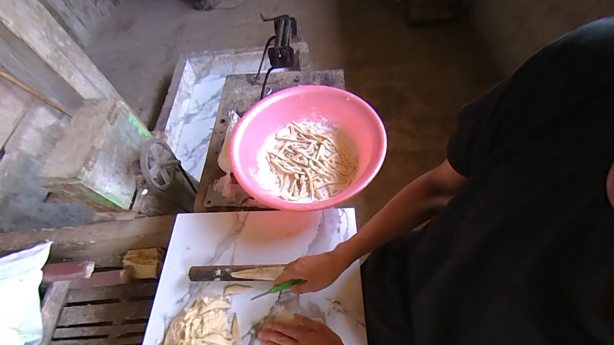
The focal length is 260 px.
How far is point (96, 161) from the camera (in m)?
0.873
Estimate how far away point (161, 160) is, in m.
0.988
